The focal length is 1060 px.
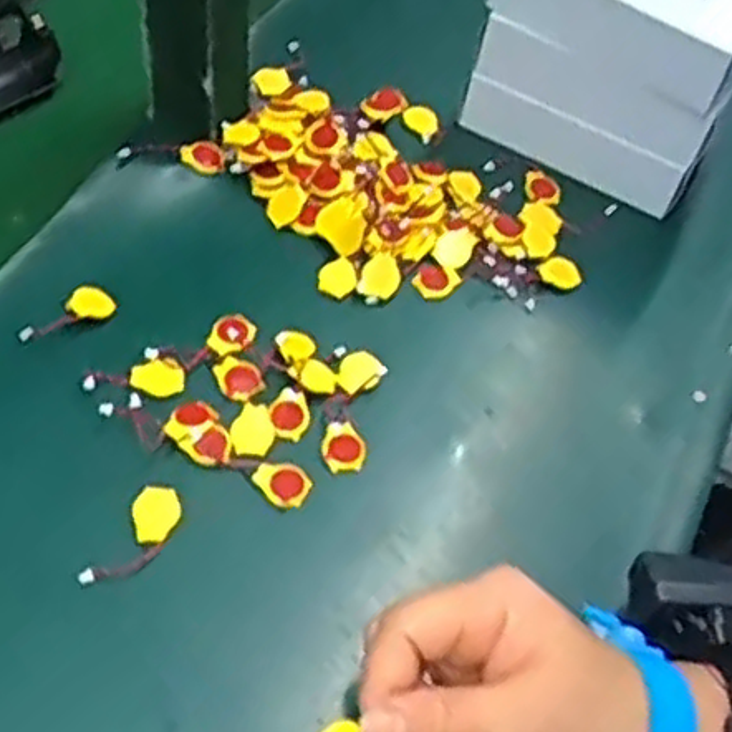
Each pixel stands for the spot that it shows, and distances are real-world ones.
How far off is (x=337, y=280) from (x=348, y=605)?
0.175 m

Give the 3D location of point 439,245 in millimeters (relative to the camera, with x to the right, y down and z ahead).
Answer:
(40, -66, 577)

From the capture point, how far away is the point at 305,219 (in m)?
0.572

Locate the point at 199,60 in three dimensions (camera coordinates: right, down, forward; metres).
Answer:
(-0.088, -0.161, 0.555)

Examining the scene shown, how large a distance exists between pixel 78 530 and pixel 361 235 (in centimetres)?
21.6

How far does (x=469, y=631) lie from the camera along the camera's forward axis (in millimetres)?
378

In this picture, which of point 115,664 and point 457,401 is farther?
point 457,401

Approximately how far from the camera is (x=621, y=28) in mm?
546

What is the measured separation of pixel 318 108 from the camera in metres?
0.605

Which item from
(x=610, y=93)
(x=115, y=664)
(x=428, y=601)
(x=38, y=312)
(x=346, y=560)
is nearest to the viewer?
(x=428, y=601)

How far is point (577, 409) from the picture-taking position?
52.8cm

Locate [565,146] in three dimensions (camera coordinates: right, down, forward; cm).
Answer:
(11.8, -13.0, 61.8)

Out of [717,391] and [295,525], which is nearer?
[295,525]

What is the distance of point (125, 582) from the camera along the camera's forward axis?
1.463ft

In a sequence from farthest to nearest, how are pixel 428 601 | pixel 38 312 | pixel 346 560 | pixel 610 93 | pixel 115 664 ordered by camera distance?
pixel 610 93
pixel 38 312
pixel 346 560
pixel 115 664
pixel 428 601

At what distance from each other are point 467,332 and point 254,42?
0.248 m

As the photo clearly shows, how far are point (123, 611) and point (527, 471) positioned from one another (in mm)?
195

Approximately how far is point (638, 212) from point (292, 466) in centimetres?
27.2

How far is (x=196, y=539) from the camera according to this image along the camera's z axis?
46.3cm

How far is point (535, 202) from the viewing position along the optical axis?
61.2cm

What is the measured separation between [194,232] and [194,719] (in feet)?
0.843

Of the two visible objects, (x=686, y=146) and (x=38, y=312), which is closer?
(x=38, y=312)

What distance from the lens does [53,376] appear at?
500 millimetres
